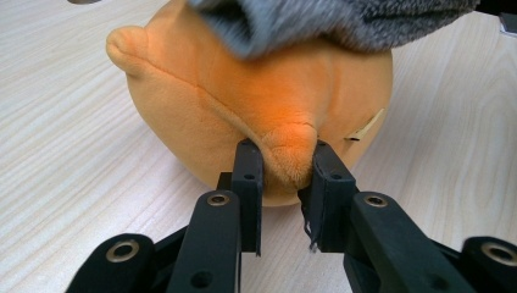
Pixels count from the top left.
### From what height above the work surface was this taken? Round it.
It's 6 inches up.

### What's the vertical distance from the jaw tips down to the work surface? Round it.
The drop is 2 inches.

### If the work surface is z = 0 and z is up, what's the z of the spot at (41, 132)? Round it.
It's 0 inches up.

